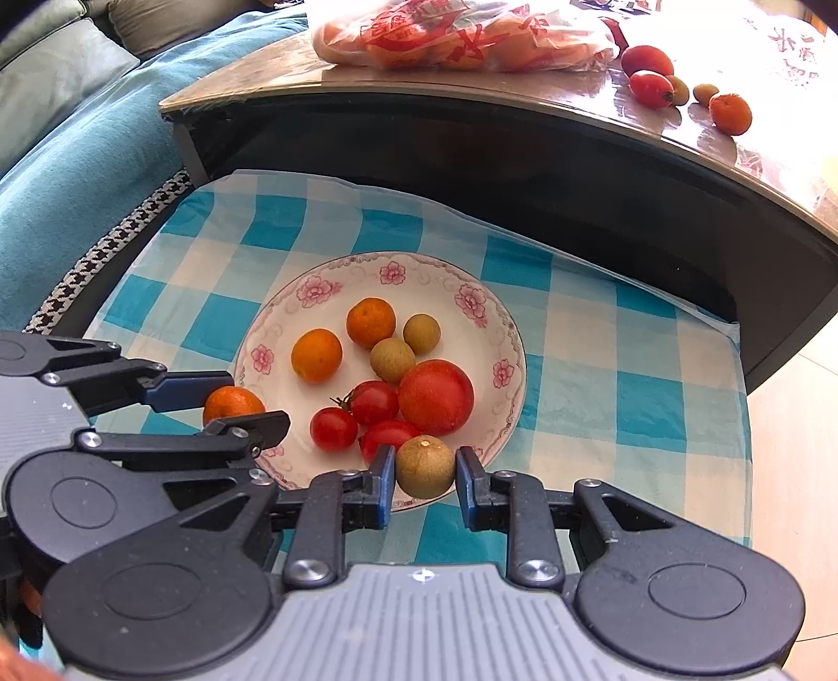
Measured lengthwise in real life, which is shorter, the big tomato at pixel (434, 393) or the cherry tomato at pixel (333, 429)?
1) the big tomato
2) the cherry tomato
Answer: 2) the cherry tomato
For the cherry tomato at pixel (333, 429), the stationary target, which direction must the plate at pixel (481, 339) be moved horizontally in the image?
1) right
2) left
Answer: 2) left
Is the tangerine at pixel (315, 353) under 10 millimeters across?
1) No
2) Yes
Answer: 1) No
How should the big tomato at pixel (434, 393) be displaced, using the camera's left/right, up/down and forward/back directions, so that it sits where the tangerine at pixel (315, 353) is?
1) left 74 millimeters, then up 23 millimeters, then forward 27 millimeters
2) right 74 millimeters, then up 23 millimeters, then forward 27 millimeters
3) right 74 millimeters, then down 23 millimeters, then forward 27 millimeters
4) left 74 millimeters, then down 23 millimeters, then forward 27 millimeters
Answer: 1) left 74 millimeters, then up 23 millimeters, then forward 27 millimeters
